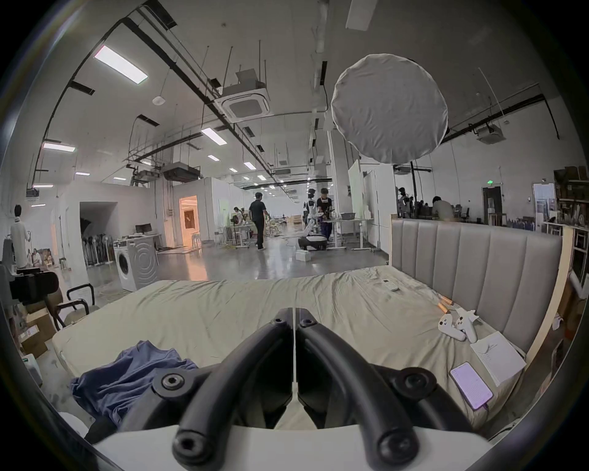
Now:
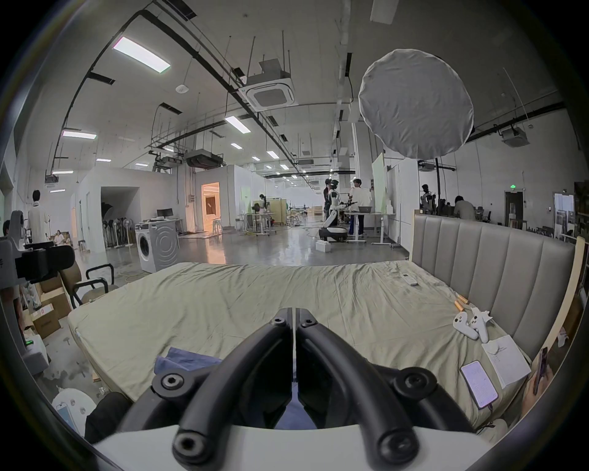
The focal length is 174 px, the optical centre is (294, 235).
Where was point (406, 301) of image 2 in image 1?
[387, 308]
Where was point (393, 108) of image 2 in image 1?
[366, 114]
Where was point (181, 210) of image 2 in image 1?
[160, 225]
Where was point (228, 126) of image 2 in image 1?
[204, 138]
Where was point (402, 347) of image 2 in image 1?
[387, 356]
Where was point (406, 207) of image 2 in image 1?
[384, 212]
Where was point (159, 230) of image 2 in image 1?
[138, 246]
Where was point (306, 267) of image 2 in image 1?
[285, 280]
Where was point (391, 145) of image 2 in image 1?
[365, 152]
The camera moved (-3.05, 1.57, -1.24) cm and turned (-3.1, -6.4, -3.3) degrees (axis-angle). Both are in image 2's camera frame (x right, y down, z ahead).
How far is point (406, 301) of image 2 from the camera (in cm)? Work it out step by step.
Same point in image 1: (387, 308)
Lens distortion: too large to triangulate
Depth ~ 62.7 cm
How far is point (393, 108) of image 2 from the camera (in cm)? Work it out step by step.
Same point in image 1: (366, 114)
Lens distortion: too large to triangulate
Depth ~ 85.7 cm
